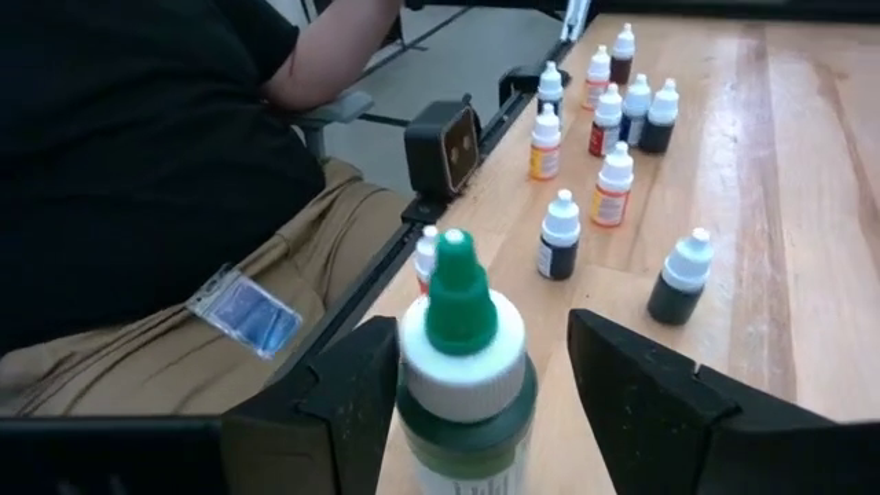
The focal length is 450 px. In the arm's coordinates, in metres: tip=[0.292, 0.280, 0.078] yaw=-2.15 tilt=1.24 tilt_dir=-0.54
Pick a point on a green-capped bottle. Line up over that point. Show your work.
Green-capped bottle: pixel (461, 371)
Spot straight below the gripper: (498, 477)
Error right in the picture: about -0.005 m
Error up in the picture: about -0.020 m, after correcting for the viewing angle (in raw pixels, the point is above the landing spot)
Picture right, in the arm's axes = (cos(yaw), sin(yaw)) = (cos(-2.15), sin(-2.15)) = (-0.547, -0.837)
Picture up, in the arm's axes = (-sin(yaw), cos(yaw)) = (0.837, -0.547)
Move = error right * picture right + error up * picture up = -0.005 * (-0.547, -0.837) + (-0.020) * (0.837, -0.547) = (-0.014, 0.015) m
New position = tip + move = (0.292, 0.280) + (-0.014, 0.015) = (0.278, 0.295) m
Distance to move = sqrt((-0.014)^2 + 0.015^2) = 0.021 m
Lined up before the move (within 0.02 m)? 0.021 >= 0.02, so no
